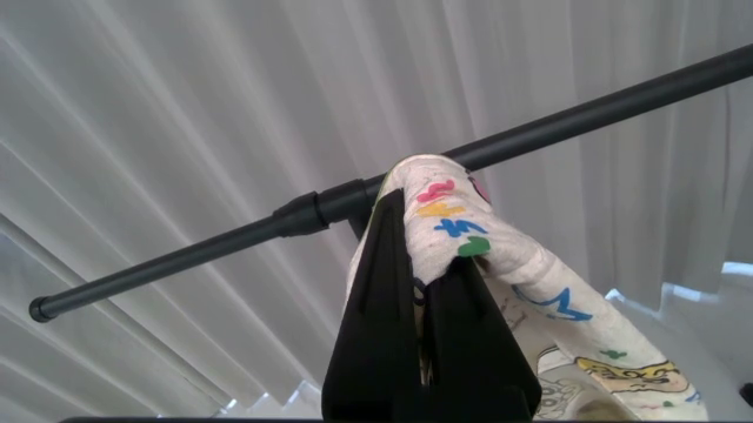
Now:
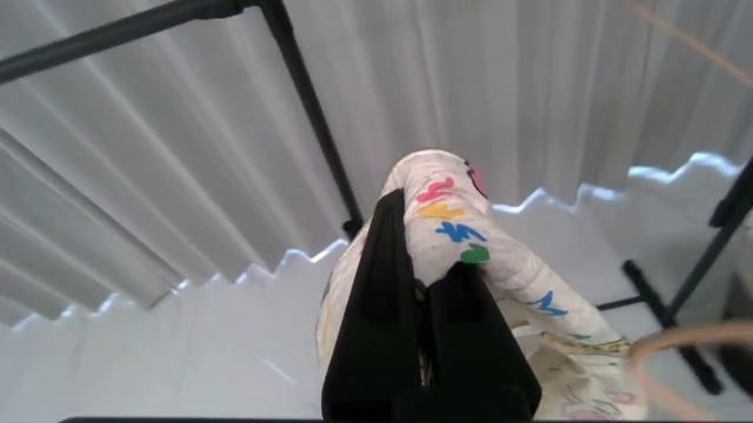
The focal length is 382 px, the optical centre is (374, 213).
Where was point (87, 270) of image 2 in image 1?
[136, 395]
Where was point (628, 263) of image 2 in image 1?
[747, 386]
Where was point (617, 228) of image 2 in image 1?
[720, 337]
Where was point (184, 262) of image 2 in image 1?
[231, 383]
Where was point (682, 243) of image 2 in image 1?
out of view
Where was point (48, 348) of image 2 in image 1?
out of view
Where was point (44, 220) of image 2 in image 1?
[99, 348]
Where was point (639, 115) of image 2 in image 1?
[726, 212]
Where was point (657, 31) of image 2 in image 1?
[736, 129]
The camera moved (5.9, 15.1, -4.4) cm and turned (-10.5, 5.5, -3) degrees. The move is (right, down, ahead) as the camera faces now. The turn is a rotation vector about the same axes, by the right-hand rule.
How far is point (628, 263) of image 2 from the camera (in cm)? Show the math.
Match in image 1: (747, 386)
Lens distortion: small
Without the rotation = (747, 386) rotated by (10.5, -5.5, 3) degrees = (655, 313)
Parallax in y = 313 - 263 = 50 px
Pixels from centre = 313 - 213 = 100 px
Depth = (focal length * move down - pixels from centre * move ahead) / parallax = (382 * 15.1 - 100 * (-4.4)) / 50 = (5768.2 - (-440)) / 50 = 6208.2 / 50 = 124.2 cm
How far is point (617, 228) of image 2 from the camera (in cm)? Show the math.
Match in image 1: (720, 337)
Lens distortion: small
Without the rotation = (720, 337) rotated by (10.5, -5.5, 3) degrees = (642, 272)
Parallax in y = 272 - 228 = 44 px
Pixels from centre = 272 - 213 = 59 px
Depth = (focal length * move down - pixels from centre * move ahead) / parallax = (382 * 15.1 - 59 * (-4.4)) / 44 = (5768.2 - (-259.6)) / 44 = 6027.8 / 44 = 137.0 cm
